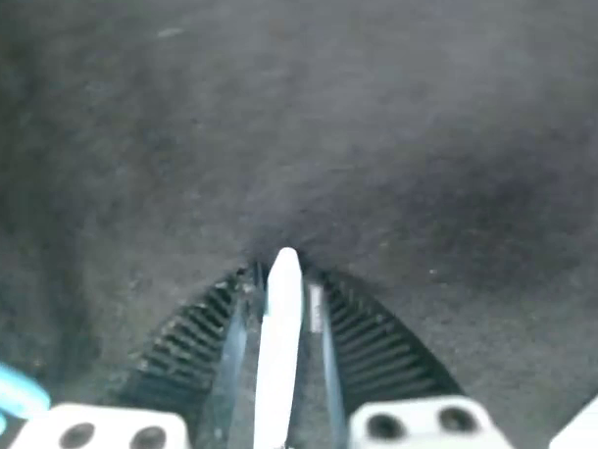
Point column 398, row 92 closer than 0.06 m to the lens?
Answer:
No
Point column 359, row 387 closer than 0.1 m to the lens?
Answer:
Yes
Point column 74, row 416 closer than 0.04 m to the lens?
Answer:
No
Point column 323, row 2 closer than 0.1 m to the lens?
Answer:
Yes
